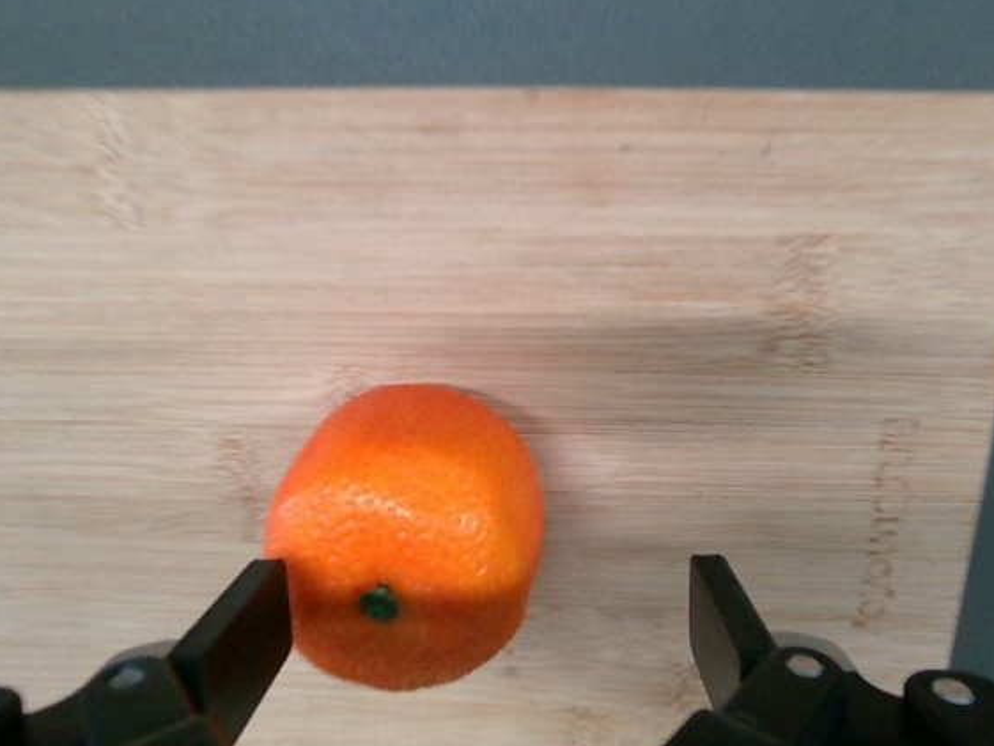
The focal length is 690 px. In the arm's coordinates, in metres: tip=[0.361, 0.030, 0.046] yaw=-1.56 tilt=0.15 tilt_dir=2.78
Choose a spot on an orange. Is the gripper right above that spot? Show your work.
Orange: pixel (406, 525)
Spot straight below the gripper: (492, 601)
Error right in the image: about -0.015 m
Error up in the image: about 0.028 m
Image right, in the arm's axes = (cos(yaw), sin(yaw)) = (cos(-1.56), sin(-1.56)) = (0.011, -1.000)
Image up, in the arm's axes = (-sin(yaw), cos(yaw)) = (1.000, 0.011)
Move = error right * image right + error up * image up = -0.015 * (0.011, -1.000) + 0.028 * (1.000, 0.011) = (0.028, 0.015) m
Goal = tip + move = (0.361, 0.030) + (0.028, 0.015) = (0.389, 0.045) m
Length of the move = sqrt(0.028^2 + 0.015^2) = 0.032 m
Lined up (within 0.02 m)? 0.032 >= 0.02, so no
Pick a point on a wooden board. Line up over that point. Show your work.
Wooden board: pixel (732, 303)
Spot straight below the gripper: (492, 601)
Error right in the image: about 0.063 m
Error up in the image: about 0.065 m
Image right, in the arm's axes = (cos(yaw), sin(yaw)) = (cos(-1.56), sin(-1.56)) = (0.011, -1.000)
Image up, in the arm's axes = (-sin(yaw), cos(yaw)) = (1.000, 0.011)
Move = error right * image right + error up * image up = 0.063 * (0.011, -1.000) + 0.065 * (1.000, 0.011) = (0.066, -0.062) m
Goal = tip + move = (0.361, 0.030) + (0.066, -0.062) = (0.427, -0.032) m
Length of the move = sqrt(0.066^2 + (-0.062)^2) = 0.091 m
Already lined up (within 0.02 m)? 0.091 >= 0.02, so no
